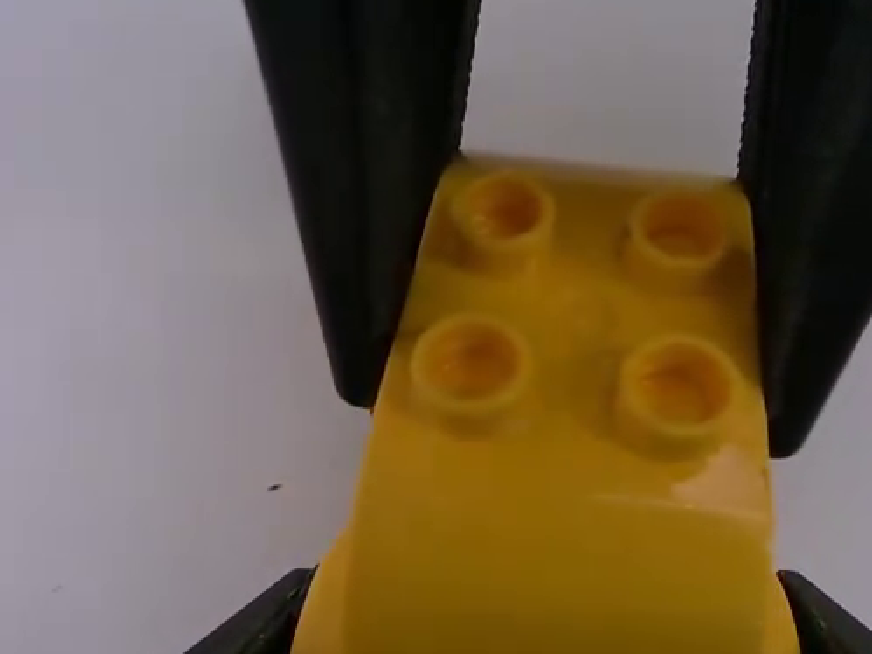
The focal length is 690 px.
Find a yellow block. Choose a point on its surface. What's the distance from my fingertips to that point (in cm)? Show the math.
Where the fingertips would meet: at (535, 611), depth ≈ 9.5 cm
Yellow block: at (558, 576), depth ≈ 5.3 cm
Forward = object depth - fingertip depth = 5.3 - 9.5 = -4.2 cm
Right of the fingertips ≈ 0.2 cm
Down from the fingertips ≈ -1.8 cm
Distance = √(forward² + right² + down²) = √((-4.2)² + 0.2² + (-1.8)²) = 4.6 cm
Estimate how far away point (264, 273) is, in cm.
13.9
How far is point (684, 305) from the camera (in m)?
0.06
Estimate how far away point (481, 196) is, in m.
0.07
